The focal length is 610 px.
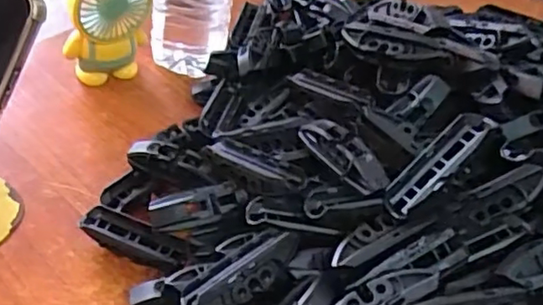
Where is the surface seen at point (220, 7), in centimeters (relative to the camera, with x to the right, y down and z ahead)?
(-4.4, -12.3, 50.3)

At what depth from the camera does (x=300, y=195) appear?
0.37 meters

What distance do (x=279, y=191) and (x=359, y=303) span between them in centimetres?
8.4

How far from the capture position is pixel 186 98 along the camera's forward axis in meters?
0.51

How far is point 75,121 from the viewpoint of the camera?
0.47 m

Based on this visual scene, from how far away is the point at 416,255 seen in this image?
0.34 metres

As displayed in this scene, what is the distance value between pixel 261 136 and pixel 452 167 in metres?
0.13

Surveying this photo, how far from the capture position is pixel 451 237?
0.35 meters

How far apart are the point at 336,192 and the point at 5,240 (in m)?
0.21

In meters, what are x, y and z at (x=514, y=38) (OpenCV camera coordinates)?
(0.166, -0.080, 0.444)

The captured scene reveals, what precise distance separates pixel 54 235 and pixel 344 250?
7.33 inches

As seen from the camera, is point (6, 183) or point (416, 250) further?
point (6, 183)

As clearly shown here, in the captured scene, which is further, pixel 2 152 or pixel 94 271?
pixel 2 152

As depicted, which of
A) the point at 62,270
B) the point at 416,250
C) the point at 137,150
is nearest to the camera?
the point at 416,250

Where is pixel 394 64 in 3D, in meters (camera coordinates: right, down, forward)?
(0.082, -0.061, 0.431)

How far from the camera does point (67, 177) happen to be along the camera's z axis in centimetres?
42.3

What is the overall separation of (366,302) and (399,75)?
0.17m

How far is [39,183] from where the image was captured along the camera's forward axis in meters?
0.41

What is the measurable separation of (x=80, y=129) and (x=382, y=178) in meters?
0.24

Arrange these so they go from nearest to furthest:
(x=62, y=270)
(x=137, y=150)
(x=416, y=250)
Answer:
1. (x=416, y=250)
2. (x=62, y=270)
3. (x=137, y=150)

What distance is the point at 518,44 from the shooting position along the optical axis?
0.44 metres

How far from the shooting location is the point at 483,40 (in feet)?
1.50
